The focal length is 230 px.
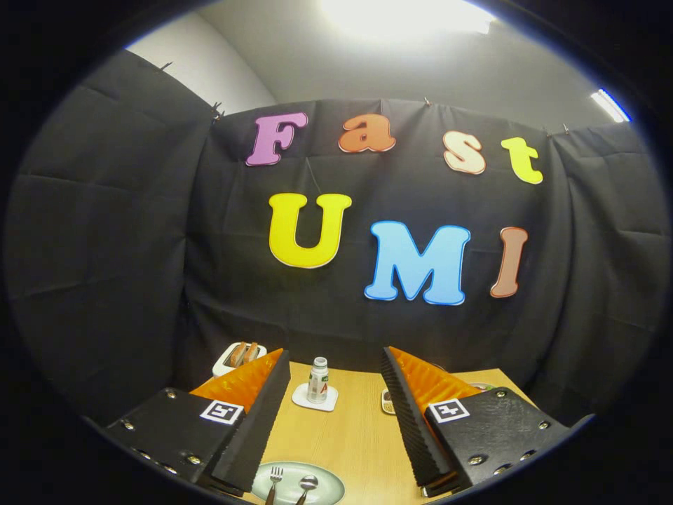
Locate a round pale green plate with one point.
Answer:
[329, 484]

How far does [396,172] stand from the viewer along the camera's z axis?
697mm

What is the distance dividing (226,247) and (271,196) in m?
0.28

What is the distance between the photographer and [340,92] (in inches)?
51.17

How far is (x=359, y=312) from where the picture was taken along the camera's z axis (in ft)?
2.37

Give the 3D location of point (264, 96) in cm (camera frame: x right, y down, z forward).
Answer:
(-56.1, -138.6, 125.7)

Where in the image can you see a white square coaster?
[330, 401]

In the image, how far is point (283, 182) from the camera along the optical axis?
755mm

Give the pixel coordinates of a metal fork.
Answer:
(275, 478)

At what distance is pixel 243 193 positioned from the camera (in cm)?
77.8

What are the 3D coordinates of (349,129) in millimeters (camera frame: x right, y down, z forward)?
(46, -526, 722)

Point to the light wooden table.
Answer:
(348, 435)

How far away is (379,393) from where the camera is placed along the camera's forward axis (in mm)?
598

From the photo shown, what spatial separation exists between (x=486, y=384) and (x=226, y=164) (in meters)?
1.43

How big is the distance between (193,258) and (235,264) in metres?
0.23

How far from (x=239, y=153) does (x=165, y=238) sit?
0.49 metres

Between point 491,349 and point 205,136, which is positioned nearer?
point 491,349

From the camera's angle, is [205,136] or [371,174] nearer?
[371,174]

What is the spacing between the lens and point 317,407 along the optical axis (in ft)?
1.64

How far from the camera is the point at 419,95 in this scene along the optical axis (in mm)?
1194

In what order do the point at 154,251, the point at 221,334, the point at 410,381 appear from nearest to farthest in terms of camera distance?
the point at 410,381 → the point at 154,251 → the point at 221,334
